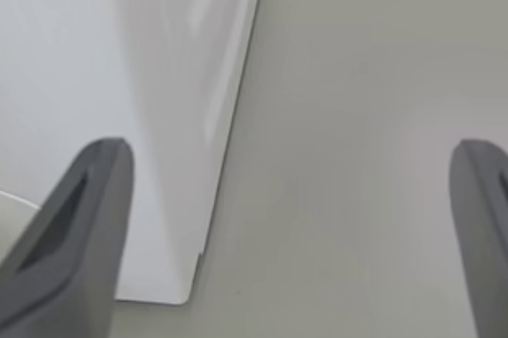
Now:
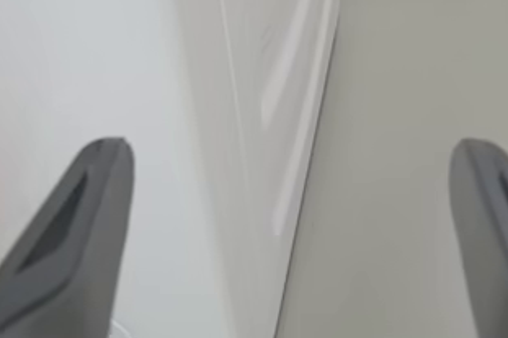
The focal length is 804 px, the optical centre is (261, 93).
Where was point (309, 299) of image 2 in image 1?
[239, 204]
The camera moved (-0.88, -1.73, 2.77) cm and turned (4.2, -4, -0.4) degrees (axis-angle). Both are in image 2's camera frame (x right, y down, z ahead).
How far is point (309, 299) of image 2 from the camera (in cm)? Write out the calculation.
Same point in image 1: (239, 204)
Lens distortion: small
Corrected for the turn = (239, 204) rotated by (-4.2, 4, 0.4) degrees = (294, 265)
Shift in y = 265 - 299 = -34 px
Pixels from centre = 265 - 93 = 172 px
Depth = (focal length · move down - pixels from centre · move ahead) / shift = (804 · (-1.73) - 172 · 2.77) / (-34) = (-1390.92 - 476.44) / (-34) = -1867.36 / (-34) = 54.9 cm
